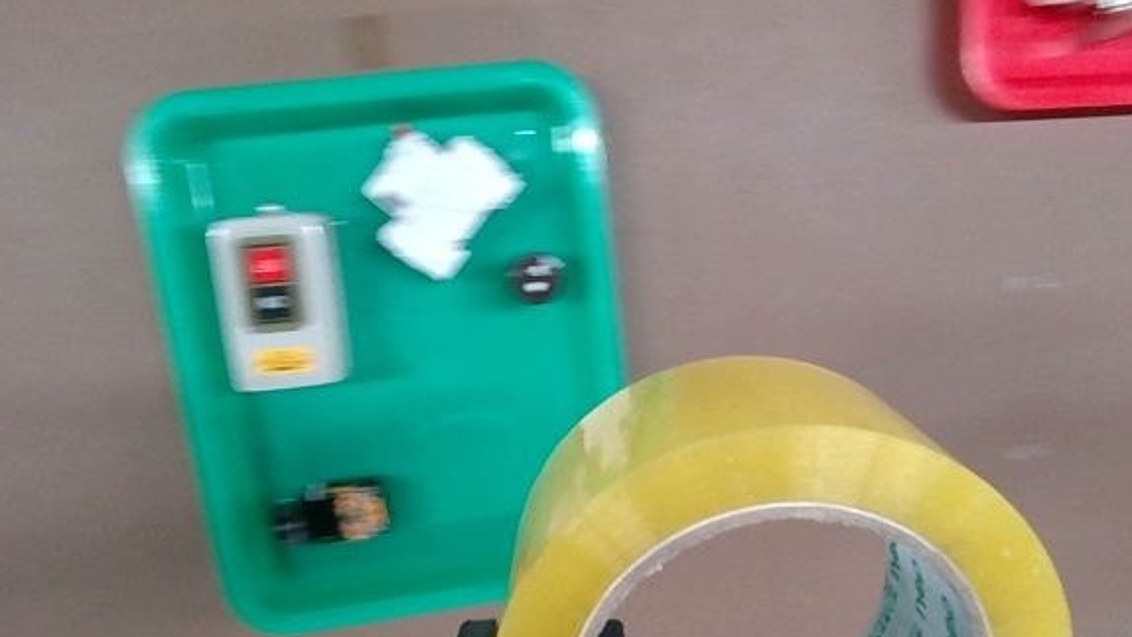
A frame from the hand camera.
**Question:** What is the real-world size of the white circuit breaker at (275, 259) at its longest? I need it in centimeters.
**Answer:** 10.1 cm.

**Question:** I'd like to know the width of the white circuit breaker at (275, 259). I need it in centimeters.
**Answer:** 6.5 cm.

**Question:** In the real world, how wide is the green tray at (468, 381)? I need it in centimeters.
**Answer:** 26.4 cm.

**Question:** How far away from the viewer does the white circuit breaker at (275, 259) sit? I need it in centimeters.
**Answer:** 42.1 cm.

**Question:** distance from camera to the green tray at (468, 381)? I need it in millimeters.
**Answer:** 499 mm.

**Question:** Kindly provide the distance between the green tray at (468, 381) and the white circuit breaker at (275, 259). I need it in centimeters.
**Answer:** 14.1 cm.

